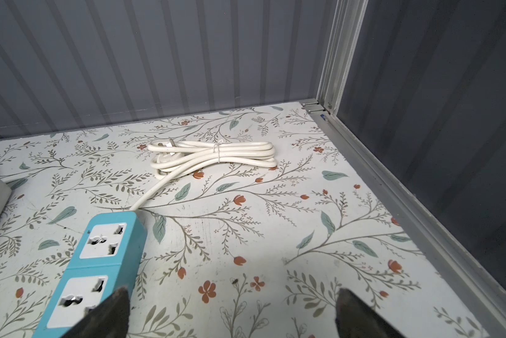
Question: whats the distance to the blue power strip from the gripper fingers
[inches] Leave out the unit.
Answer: 5.5

